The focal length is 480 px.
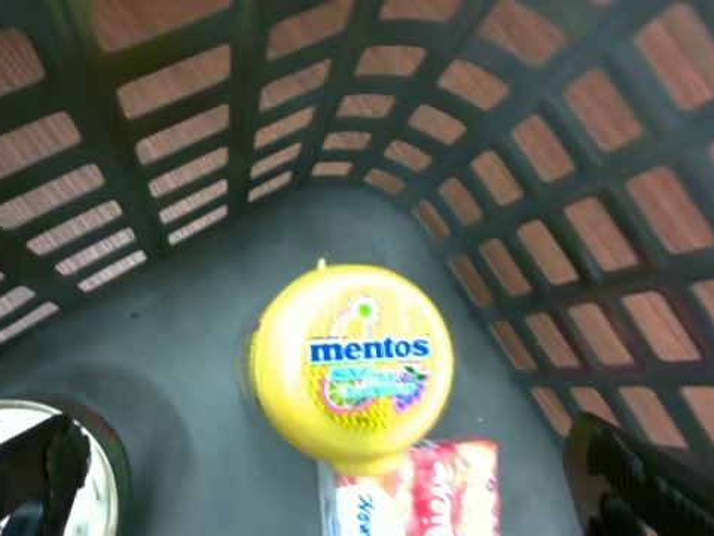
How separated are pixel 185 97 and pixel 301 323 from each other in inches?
2.44

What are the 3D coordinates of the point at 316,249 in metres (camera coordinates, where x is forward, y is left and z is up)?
(0.228, 0.020, 0.009)

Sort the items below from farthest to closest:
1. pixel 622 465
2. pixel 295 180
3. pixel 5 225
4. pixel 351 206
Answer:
1. pixel 351 206
2. pixel 295 180
3. pixel 5 225
4. pixel 622 465

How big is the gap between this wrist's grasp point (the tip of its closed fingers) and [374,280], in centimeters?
5.1

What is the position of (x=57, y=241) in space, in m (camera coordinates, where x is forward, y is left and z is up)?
(0.130, 0.085, 0.007)

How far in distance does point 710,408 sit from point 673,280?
1.85 inches

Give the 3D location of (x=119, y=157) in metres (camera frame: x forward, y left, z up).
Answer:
(0.114, 0.058, 0.027)

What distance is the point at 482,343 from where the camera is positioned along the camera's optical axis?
237 millimetres

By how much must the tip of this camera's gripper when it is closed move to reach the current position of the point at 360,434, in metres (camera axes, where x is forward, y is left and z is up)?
(0.029, -0.008, -0.008)

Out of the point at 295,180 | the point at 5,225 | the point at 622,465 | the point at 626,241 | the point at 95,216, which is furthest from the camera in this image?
the point at 295,180

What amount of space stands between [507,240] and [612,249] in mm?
40

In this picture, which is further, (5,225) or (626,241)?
(626,241)

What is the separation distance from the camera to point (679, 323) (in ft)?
0.505

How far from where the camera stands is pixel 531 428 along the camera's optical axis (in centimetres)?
23.9

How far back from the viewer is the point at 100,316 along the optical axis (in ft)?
0.628

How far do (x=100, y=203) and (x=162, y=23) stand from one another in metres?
0.061

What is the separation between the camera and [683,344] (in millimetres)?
156

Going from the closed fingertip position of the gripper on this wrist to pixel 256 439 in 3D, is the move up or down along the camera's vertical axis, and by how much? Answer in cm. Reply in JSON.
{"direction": "down", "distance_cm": 4.0}

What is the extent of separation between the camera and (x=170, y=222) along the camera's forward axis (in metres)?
0.169

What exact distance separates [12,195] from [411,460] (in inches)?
6.41

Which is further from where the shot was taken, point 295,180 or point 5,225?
point 295,180

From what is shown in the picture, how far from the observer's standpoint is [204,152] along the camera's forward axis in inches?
5.48

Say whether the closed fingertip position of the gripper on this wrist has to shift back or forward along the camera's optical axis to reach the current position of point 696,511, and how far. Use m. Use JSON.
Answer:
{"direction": "back", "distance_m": 0.030}

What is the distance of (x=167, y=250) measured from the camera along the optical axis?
190 mm

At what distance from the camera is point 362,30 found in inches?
5.08
